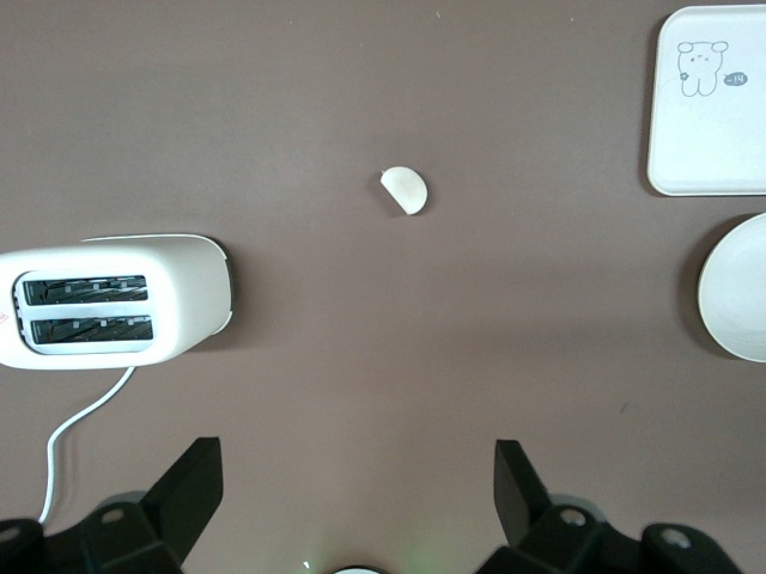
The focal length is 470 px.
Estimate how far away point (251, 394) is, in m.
0.64
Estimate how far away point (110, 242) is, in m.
0.54
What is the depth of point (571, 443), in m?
0.65
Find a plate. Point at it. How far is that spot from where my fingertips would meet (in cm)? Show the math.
Where the fingertips would meet: pixel (357, 467), depth ≈ 16.4 cm
Plate: pixel (733, 280), depth ≈ 60.7 cm
Forward = object depth - fingertip depth = 60.7 - 16.4 = 44.3 cm
Right of the fingertips ≈ 46.8 cm
Down from the fingertips ≈ -7.8 cm
Total distance = √(forward² + right² + down²) = √(44.3² + 46.8² + (-7.8)²) = 64.9 cm
